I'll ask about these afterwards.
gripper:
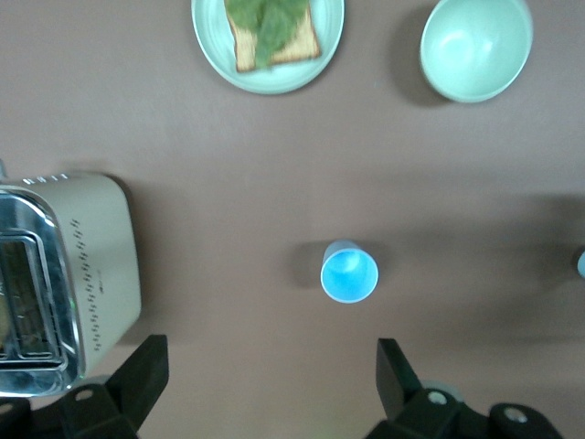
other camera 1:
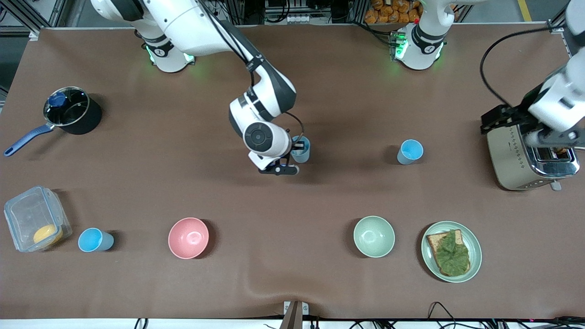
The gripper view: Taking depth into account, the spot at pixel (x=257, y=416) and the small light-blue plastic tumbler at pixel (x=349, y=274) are 12.5 in apart.
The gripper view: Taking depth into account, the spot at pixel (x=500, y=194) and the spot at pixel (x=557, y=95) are 6.1 in apart.
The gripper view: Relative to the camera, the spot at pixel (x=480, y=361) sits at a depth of 23.6 in.
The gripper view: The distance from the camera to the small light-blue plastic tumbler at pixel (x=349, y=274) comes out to 21.8 in.
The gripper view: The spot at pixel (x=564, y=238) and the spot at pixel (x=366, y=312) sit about 13.0 in from each other.
